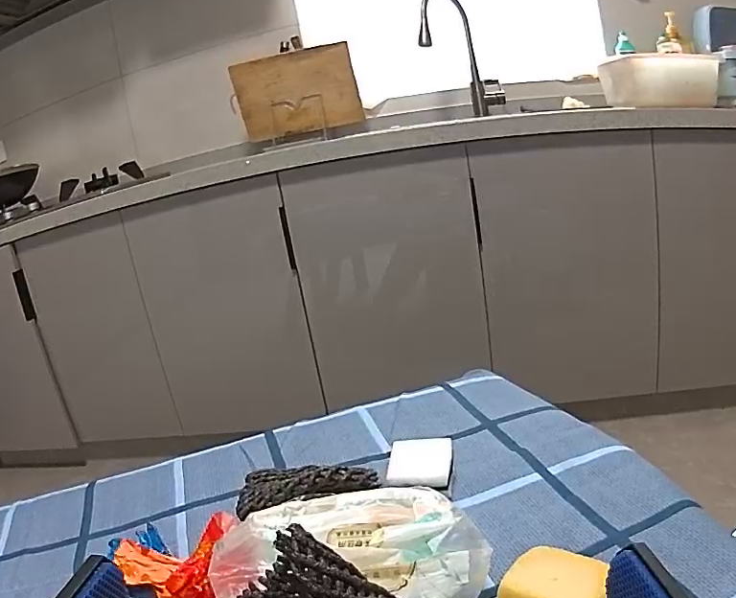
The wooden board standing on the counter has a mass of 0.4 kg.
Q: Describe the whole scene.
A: In the foreground, a table with a blue checked cloth holds a white block, a yellow object, dark woven material and some crumpled plastic. Behind it is a row of grey kitchen cabinets with a counter on top. A tap, a wooden board and a pale tub can be seen along the counter, with a bright window behind.
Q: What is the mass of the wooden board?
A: 0.4 kg
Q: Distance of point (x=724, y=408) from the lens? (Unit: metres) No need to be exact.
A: about 1.4 m
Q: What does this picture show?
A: A kitchen with grey cabinets, seen from across a table covered with a checked cloth that has several items on it.
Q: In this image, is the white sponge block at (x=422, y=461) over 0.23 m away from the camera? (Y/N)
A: Y
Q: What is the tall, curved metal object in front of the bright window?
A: A kitchen tap
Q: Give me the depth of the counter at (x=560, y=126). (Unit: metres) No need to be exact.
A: about 1.2 m
